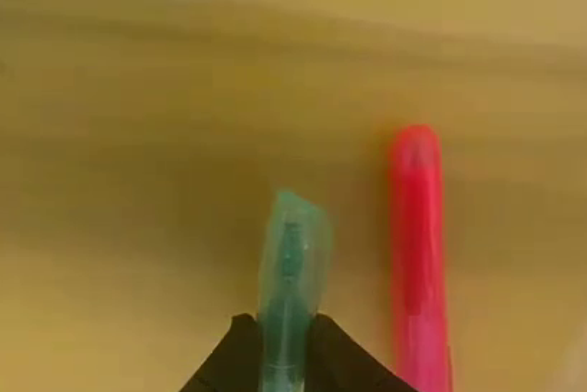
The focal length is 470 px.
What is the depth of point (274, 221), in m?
0.111
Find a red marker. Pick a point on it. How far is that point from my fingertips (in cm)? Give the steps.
Where the fingertips would meet: pixel (275, 339), depth ≈ 10.9 cm
Red marker: pixel (418, 256), depth ≈ 10.9 cm
Forward = object depth − fingertip depth = 10.9 − 10.9 = 0.0 cm
Right of the fingertips ≈ 3.4 cm
Down from the fingertips ≈ -1.9 cm
Distance = √(forward² + right² + down²) = √(0.0² + 3.4² + (-1.9)²) = 3.9 cm
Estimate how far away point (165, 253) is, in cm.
11.5
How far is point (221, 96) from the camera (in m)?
0.100
